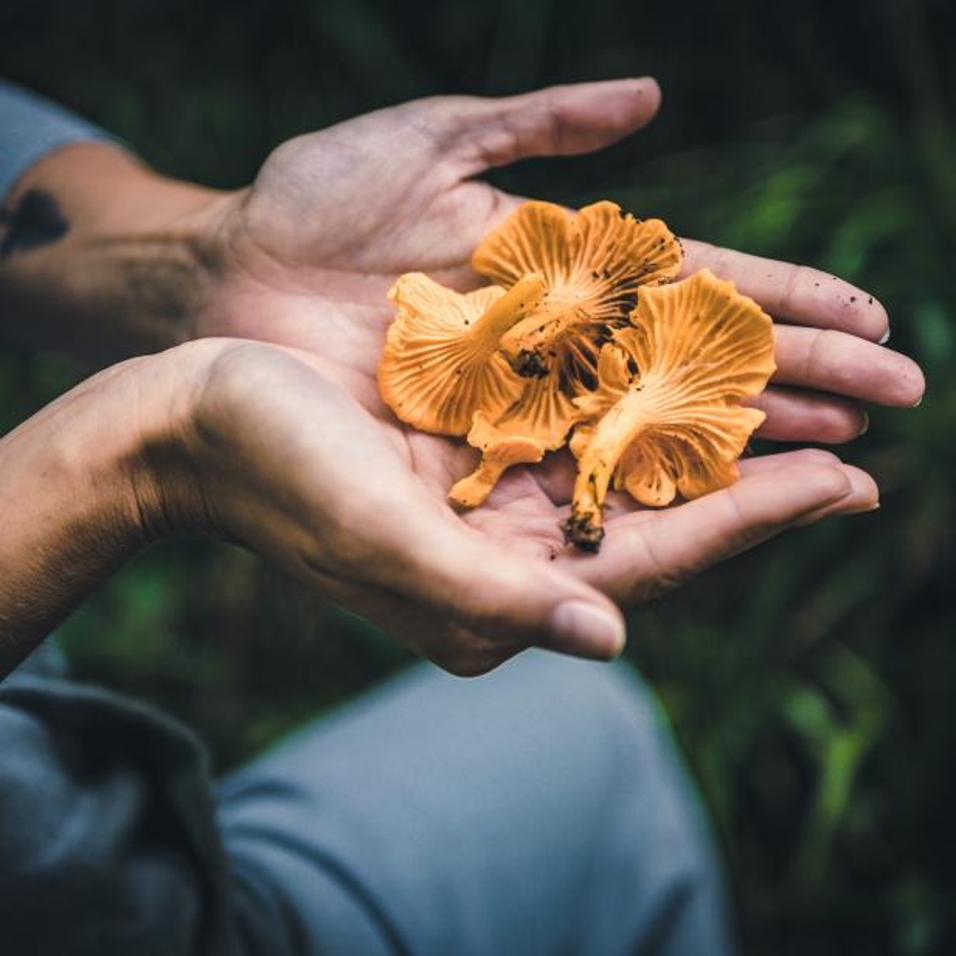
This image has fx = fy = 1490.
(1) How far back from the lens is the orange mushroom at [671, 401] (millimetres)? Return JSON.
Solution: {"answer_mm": 333}
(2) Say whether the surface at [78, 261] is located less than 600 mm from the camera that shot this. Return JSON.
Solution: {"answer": true}
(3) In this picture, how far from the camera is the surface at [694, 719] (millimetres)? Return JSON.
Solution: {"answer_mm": 464}
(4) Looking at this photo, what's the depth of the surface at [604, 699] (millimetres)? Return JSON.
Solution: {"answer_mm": 383}
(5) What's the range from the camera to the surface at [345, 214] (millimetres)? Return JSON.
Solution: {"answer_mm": 358}
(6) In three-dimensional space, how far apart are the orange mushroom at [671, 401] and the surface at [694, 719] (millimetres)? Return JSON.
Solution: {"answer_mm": 162}
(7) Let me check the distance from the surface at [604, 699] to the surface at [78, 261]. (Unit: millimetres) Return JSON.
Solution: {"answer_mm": 177}
